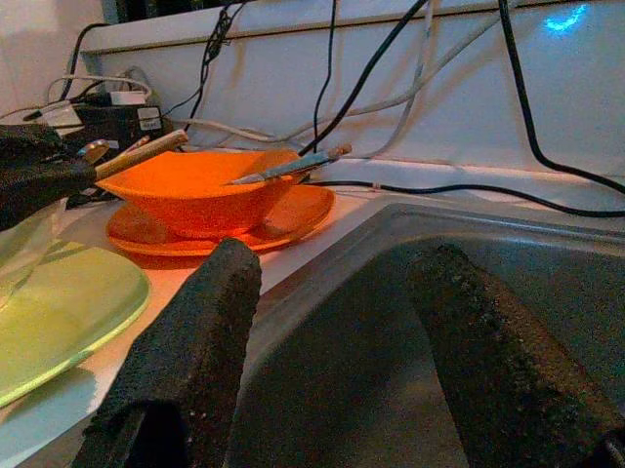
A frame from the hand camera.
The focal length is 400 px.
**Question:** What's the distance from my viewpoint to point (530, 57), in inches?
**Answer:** 14.0 inches

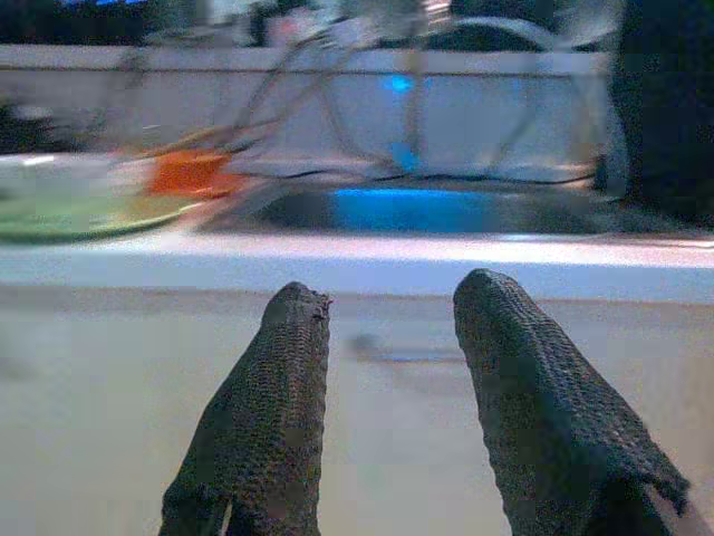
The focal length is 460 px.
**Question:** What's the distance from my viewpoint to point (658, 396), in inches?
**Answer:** 16.4 inches

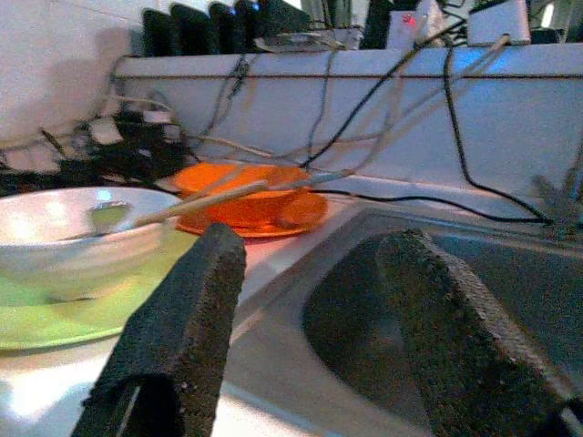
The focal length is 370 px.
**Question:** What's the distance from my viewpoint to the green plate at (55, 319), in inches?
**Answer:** 9.6 inches

